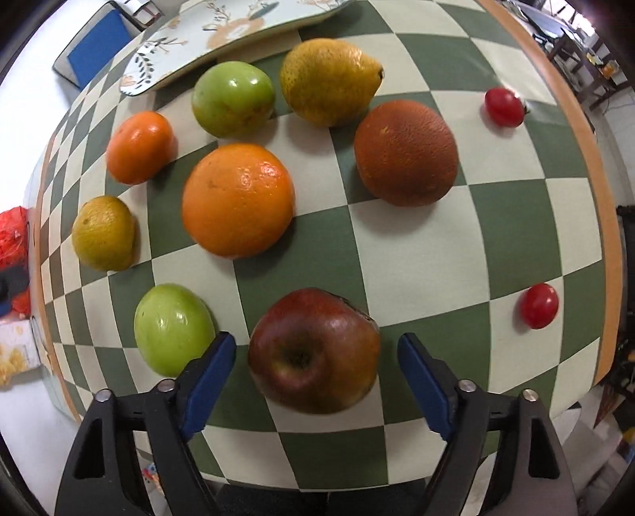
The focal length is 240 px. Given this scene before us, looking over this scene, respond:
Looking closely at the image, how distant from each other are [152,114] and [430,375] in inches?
8.06

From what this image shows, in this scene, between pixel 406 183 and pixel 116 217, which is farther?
pixel 116 217

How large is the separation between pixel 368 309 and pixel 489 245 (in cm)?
7.7

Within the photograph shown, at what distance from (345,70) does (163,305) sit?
13.7 cm

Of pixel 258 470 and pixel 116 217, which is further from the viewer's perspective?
pixel 258 470

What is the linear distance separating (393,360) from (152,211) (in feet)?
0.602

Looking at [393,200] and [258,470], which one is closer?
[393,200]

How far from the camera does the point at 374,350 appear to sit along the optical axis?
0.283 ft

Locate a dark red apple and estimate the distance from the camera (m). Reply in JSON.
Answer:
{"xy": [314, 351], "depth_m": 0.079}

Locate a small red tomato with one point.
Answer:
[539,306]

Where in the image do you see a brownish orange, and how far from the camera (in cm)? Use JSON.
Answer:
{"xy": [405, 153], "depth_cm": 8.3}

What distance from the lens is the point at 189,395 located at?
0.210 feet

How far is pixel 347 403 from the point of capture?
8.1 cm

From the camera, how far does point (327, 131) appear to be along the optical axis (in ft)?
0.397

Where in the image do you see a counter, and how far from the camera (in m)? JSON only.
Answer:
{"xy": [516, 222], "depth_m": 0.104}

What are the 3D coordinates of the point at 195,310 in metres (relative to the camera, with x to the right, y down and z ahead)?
(-0.059, 0.020, 0.108)

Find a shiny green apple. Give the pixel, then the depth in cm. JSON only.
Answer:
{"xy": [172, 328], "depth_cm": 9.5}

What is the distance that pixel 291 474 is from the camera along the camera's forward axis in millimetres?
135

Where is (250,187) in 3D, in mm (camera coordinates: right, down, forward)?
(-26, -33, 92)

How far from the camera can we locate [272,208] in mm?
97

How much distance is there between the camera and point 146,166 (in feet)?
0.389

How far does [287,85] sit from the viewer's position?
0.307ft
